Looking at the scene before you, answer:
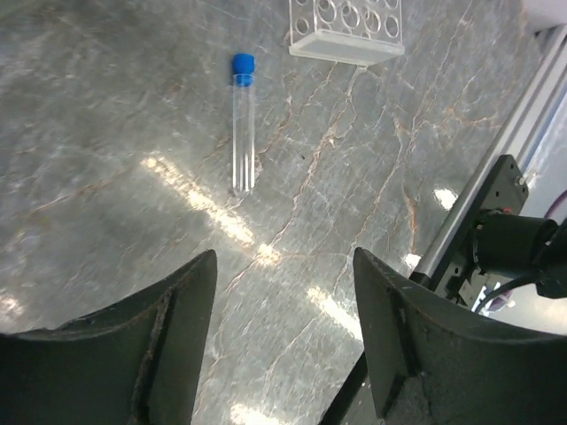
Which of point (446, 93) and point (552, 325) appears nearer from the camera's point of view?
point (446, 93)

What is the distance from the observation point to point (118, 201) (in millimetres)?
190

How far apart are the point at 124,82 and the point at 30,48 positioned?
42 mm

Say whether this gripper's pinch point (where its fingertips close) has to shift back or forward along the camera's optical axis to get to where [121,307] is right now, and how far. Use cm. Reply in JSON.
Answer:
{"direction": "back", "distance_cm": 6.4}

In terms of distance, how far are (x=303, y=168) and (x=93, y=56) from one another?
0.14 meters

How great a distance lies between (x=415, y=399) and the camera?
0.08 meters

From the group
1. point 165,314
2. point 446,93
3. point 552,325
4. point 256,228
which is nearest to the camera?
point 165,314

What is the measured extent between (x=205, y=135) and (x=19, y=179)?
0.10 meters

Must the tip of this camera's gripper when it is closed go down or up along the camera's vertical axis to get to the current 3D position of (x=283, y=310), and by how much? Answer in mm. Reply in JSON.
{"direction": "down", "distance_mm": 52}

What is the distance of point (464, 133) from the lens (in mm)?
347

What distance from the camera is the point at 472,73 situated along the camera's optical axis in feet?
1.13

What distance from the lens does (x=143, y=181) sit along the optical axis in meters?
0.20

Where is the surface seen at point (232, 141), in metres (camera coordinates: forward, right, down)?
(0.221, -0.036, -0.046)

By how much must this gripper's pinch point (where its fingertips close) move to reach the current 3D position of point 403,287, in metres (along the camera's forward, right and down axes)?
(-0.051, 0.034, 0.002)

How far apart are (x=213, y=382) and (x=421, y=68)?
0.995 ft

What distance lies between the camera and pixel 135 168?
0.19 m

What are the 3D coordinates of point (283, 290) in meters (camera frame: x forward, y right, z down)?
(0.252, -0.003, 0.056)

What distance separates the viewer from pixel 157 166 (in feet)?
0.65

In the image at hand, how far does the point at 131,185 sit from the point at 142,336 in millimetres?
140

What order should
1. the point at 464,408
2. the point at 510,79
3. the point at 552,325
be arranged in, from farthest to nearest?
the point at 552,325, the point at 510,79, the point at 464,408

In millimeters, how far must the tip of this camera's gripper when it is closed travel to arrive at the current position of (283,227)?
97

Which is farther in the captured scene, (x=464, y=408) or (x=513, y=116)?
(x=513, y=116)

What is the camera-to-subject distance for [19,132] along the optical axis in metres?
0.16

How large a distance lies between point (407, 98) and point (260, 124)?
14.6 cm

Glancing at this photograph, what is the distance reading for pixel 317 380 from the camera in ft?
0.91

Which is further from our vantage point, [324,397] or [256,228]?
[324,397]

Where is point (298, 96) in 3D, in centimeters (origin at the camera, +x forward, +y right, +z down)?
(24.3, 0.7, -8.2)
